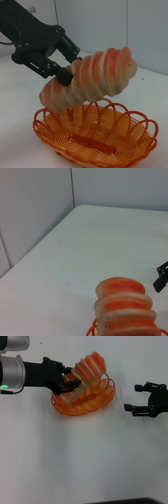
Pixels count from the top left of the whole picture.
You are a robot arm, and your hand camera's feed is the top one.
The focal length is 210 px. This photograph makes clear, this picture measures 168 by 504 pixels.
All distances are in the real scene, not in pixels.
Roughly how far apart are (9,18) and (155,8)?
37.8 cm

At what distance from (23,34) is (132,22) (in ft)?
1.328

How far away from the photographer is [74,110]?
362 millimetres

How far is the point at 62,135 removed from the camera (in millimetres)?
335

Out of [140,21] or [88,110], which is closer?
[88,110]

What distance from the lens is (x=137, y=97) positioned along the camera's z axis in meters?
0.441

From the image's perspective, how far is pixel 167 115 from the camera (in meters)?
0.369

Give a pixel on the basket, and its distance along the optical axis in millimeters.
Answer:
(137, 154), 272 millimeters

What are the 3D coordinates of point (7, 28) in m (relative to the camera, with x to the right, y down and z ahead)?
(-0.092, -0.067, 0.259)

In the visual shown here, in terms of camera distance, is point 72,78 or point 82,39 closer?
point 72,78

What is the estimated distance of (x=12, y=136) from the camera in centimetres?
35.8

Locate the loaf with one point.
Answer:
(95,74)

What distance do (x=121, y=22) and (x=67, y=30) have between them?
33.6cm

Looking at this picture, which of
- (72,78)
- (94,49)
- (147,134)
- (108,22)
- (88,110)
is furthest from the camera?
(94,49)

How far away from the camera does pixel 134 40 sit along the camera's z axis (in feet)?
1.955

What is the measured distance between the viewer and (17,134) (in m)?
0.362

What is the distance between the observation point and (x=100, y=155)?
0.957ft

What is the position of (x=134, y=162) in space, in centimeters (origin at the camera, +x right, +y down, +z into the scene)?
(5.9, 9.2, 24.8)

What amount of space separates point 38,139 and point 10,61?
508 mm
